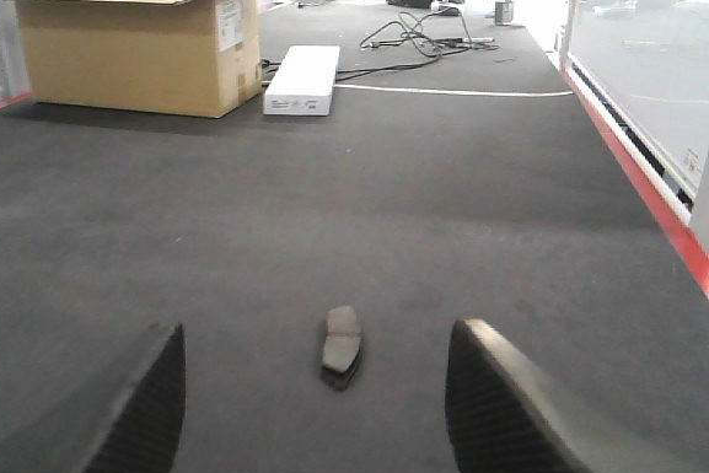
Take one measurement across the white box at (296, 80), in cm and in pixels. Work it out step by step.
Actual size: about 14.0 cm
Edge pixels: (272, 80), (333, 80)
Size in pixels = 333 - 272 = 61 px
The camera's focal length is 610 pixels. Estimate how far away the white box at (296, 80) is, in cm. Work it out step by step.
Distance from the camera = focal length * actual size / size in pixels = 610 * 14.0 / 61 = 140.0 cm
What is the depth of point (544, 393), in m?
0.090
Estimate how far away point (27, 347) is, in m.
0.578
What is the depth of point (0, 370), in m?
0.547
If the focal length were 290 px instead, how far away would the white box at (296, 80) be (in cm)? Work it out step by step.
Distance from the camera = focal length * actual size / size in pixels = 290 * 14.0 / 61 = 66.6 cm
